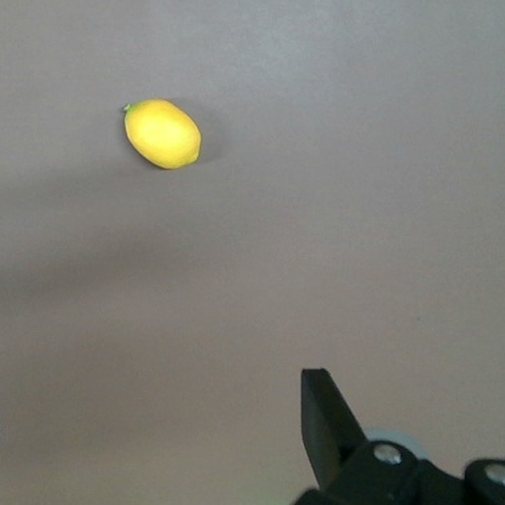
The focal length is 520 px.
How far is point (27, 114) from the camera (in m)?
0.581
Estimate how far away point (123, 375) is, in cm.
63.2
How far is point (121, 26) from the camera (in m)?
0.564
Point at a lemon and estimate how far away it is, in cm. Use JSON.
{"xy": [164, 133], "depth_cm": 53.0}
